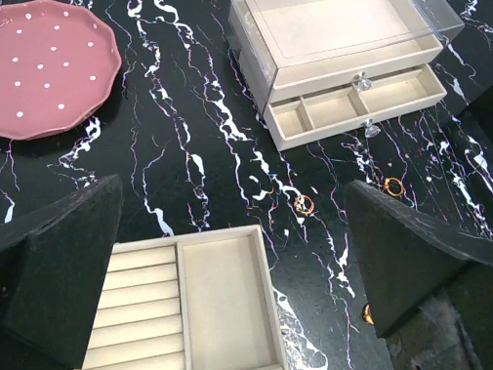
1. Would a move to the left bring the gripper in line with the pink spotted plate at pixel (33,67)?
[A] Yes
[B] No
[A]
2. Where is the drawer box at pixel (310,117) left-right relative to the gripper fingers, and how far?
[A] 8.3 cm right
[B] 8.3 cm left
[A]
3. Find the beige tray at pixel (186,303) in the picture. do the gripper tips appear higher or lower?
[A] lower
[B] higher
[B]
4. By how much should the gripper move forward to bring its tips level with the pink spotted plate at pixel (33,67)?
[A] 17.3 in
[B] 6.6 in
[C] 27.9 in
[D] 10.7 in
[D]
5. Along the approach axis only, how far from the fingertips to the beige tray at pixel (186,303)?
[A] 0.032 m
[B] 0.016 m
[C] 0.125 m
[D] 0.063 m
[A]
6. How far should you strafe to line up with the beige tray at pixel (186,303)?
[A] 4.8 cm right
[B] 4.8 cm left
[B]
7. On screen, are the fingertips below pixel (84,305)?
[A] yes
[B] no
[B]
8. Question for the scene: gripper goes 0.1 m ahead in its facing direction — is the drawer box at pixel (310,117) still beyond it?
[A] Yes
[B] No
[A]
